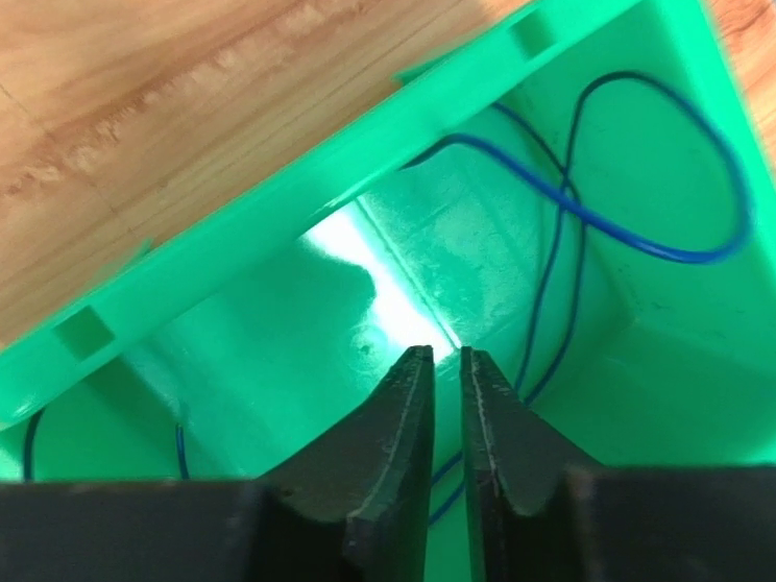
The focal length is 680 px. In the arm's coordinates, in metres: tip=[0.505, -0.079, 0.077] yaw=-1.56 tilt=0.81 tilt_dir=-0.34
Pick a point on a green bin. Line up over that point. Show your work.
Green bin: at (368, 259)
Going straight down, the gripper lands at: (389, 323)
Gap right in the picture: about -0.006 m
Gap up in the picture: about 0.020 m
Picture right, in the arm's axes = (cos(yaw), sin(yaw)) = (cos(-1.56), sin(-1.56)) = (0.011, -1.000)
Picture up, in the arm's axes = (-sin(yaw), cos(yaw)) = (1.000, 0.011)
Move = gap right * picture right + gap up * picture up = -0.006 * (0.011, -1.000) + 0.020 * (1.000, 0.011) = (0.020, 0.006) m
Target = tip + move = (0.505, -0.079) + (0.020, 0.006) = (0.525, -0.073) m
Length of the move = sqrt(0.020^2 + 0.006^2) = 0.021 m
Lined up before moving (within 0.02 m)? 0.021 >= 0.02, so no
